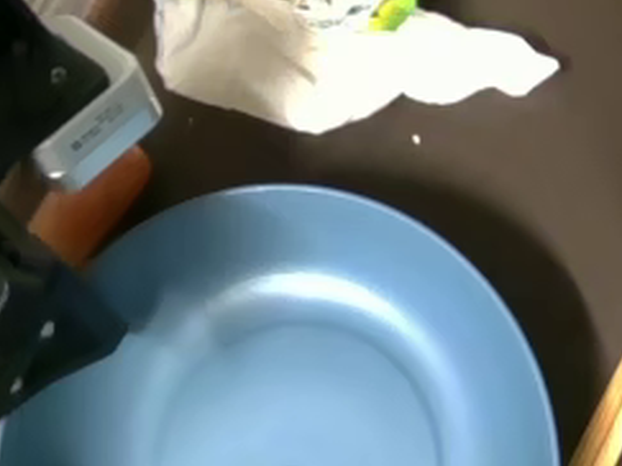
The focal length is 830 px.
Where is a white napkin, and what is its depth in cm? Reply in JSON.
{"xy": [247, 62], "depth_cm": 36.3}
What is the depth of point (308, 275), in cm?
33.0
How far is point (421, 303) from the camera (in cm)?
31.3
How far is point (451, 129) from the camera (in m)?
0.348
